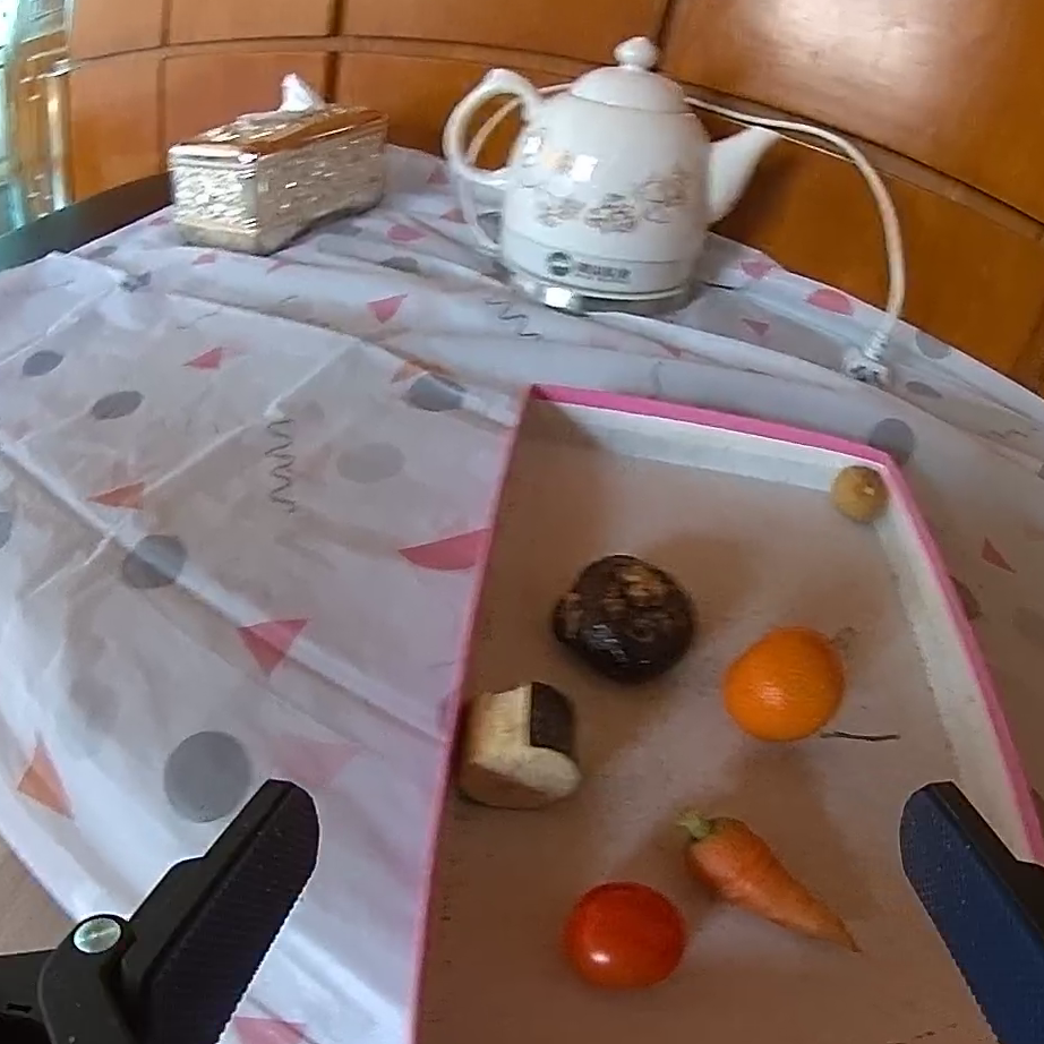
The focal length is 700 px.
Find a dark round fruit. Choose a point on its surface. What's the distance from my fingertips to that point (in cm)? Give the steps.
Where the fingertips would meet: at (608, 761), depth ~ 13.1 cm
Dark round fruit: at (624, 615), depth ~ 22.8 cm
Forward = object depth - fingertip depth = 22.8 - 13.1 = 9.7 cm
Right of the fingertips ~ 0.5 cm
Down from the fingertips ~ -2.3 cm
Total distance = sqrt(forward**2 + right**2 + down**2) = sqrt(9.7**2 + 0.5**2 + (-2.3)**2) = 10.0 cm
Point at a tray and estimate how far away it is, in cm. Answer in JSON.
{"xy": [781, 1040], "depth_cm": 15.9}
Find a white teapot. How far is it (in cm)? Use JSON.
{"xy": [612, 186], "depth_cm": 39.4}
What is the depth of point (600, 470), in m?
0.321
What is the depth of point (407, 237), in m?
0.501
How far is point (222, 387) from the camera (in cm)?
32.5
